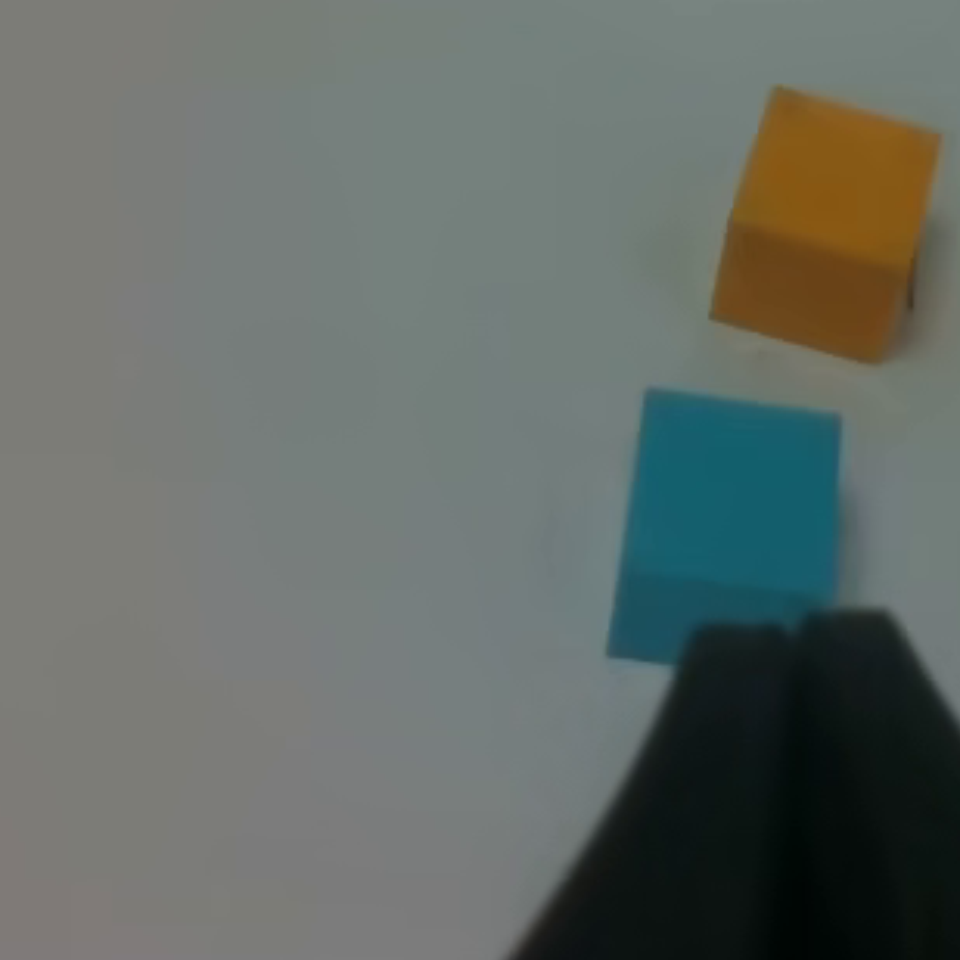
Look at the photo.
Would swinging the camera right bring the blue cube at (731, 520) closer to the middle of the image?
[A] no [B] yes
B
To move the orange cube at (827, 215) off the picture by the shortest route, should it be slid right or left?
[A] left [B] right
B
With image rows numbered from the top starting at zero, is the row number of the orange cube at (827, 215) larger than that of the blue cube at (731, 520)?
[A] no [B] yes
A
